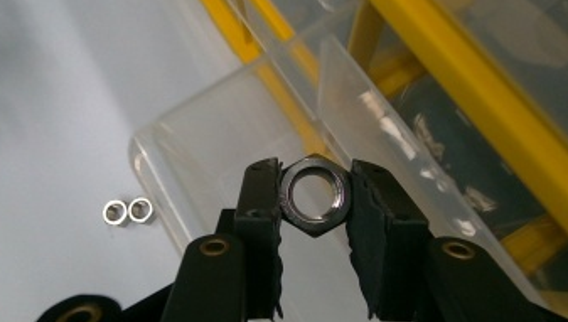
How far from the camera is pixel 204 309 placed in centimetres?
5.4

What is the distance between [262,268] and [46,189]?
1.045ft

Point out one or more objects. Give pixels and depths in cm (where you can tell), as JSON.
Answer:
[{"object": "clear drawer", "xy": [199, 152]}, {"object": "nuts", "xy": [128, 211], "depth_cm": 30.7}, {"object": "dark hex nut", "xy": [292, 204]}]

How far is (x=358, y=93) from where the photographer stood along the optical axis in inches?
5.23

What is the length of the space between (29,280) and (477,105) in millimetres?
346

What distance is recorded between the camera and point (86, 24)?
0.37 meters

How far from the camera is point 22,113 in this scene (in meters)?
0.34

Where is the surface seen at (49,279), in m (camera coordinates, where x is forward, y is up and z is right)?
(0.295, -0.097, -0.192)

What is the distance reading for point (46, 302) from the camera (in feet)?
0.95

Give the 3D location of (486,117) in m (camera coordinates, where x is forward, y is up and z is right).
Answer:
(0.100, 0.012, 0.055)

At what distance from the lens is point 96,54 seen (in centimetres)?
35.6

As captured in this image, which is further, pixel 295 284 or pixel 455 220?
pixel 295 284

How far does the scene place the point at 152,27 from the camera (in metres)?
0.36

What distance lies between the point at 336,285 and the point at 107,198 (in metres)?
0.21

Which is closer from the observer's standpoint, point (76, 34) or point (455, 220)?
point (455, 220)

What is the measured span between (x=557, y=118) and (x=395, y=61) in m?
0.11

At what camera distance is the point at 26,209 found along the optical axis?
0.31 metres

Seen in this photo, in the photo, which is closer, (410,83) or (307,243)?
(410,83)
